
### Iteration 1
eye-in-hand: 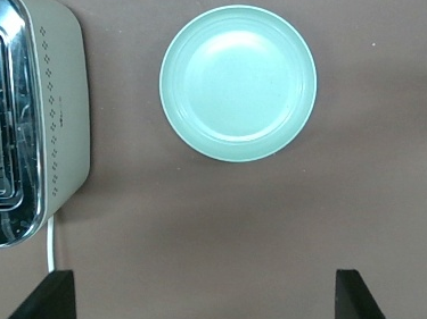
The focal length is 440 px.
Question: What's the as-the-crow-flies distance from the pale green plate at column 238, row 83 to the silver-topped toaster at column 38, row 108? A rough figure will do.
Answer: Roughly 0.26 m in a straight line.


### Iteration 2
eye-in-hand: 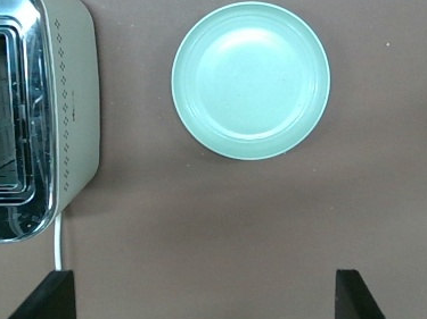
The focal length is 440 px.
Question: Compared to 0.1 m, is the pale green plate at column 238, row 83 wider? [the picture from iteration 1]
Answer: Yes

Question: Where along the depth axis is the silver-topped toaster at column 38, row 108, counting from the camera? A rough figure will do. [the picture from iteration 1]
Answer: The camera is 0.40 m from the silver-topped toaster at column 38, row 108.

